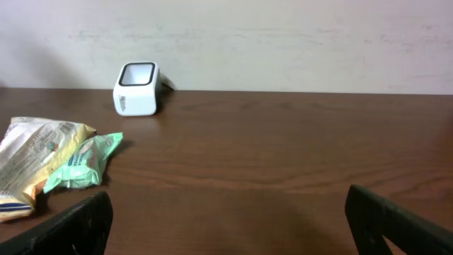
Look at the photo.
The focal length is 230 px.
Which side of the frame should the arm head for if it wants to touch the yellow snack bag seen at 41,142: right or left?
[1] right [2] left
2
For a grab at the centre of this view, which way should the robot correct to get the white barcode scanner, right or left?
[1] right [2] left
2
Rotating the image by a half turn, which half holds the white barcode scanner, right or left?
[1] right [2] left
1
